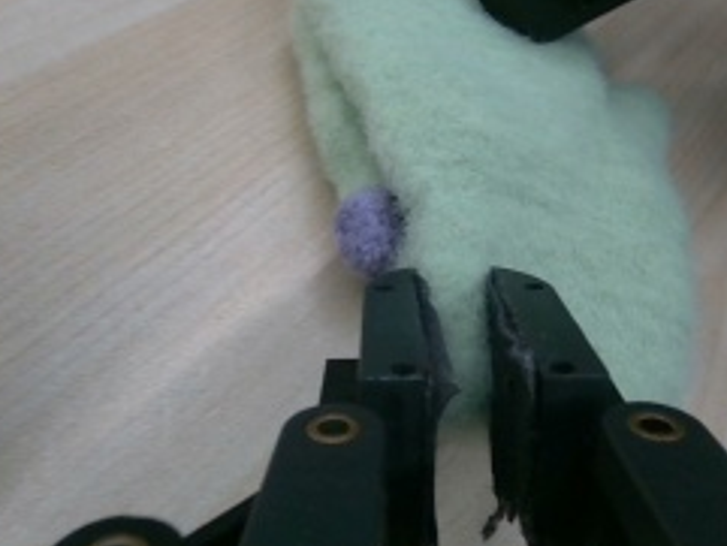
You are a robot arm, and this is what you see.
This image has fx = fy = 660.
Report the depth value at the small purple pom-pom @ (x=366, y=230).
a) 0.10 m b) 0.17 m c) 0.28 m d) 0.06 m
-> a
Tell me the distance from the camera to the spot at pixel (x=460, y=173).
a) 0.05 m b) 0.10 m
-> b
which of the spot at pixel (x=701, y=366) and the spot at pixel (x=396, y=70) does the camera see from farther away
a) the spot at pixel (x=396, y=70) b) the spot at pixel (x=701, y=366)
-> b
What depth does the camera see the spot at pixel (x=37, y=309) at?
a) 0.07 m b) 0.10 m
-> b
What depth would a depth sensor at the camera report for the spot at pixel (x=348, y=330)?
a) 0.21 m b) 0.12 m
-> b
